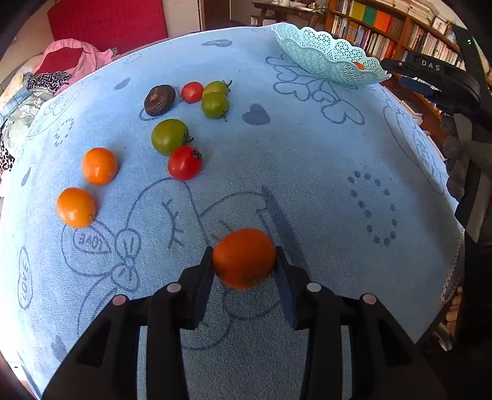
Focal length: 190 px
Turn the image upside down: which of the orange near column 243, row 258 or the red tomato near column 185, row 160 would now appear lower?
the red tomato
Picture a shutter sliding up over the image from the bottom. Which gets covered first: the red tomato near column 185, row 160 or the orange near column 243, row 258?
the orange
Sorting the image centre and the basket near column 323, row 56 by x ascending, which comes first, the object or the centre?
the centre
